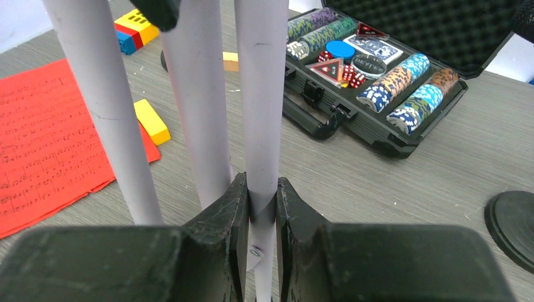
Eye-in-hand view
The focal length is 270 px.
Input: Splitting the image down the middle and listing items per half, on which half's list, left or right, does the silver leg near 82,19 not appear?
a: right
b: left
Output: a
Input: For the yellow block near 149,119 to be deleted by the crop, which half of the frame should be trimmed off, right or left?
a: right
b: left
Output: b
